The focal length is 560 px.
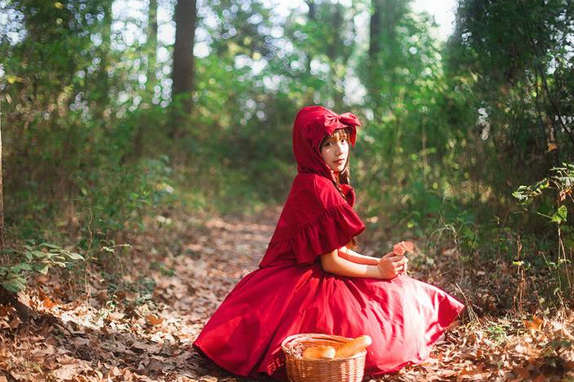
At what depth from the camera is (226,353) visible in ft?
11.7

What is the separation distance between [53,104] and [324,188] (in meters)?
4.33

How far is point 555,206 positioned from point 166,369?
10.7ft

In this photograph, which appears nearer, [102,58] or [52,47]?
[52,47]

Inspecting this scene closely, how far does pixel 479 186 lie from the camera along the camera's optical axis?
605 centimetres

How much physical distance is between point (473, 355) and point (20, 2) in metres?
5.16

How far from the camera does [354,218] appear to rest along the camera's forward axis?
11.5ft

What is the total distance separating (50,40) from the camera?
614cm

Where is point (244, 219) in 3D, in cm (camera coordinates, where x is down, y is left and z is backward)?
(54, 80, -1068)

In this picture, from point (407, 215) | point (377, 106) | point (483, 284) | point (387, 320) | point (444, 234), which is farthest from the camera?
point (377, 106)

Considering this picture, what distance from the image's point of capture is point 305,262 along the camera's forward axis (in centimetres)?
354

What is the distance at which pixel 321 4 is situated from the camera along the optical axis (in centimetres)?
1936

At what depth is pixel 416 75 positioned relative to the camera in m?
8.20

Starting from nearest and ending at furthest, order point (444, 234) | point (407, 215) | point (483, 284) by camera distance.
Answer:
point (483, 284), point (444, 234), point (407, 215)

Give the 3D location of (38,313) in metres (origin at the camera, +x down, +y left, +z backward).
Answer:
(0.82, 1.66, -3.72)

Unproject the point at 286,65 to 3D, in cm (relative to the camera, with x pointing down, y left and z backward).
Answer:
(-331, 1, -1479)

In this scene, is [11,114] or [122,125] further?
[122,125]

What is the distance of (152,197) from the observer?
671 cm

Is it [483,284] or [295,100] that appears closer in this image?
[483,284]

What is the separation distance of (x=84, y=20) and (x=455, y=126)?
4.58 metres

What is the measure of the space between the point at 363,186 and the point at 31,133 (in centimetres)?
459

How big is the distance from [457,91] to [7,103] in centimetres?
493

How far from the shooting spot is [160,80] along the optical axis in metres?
10.8
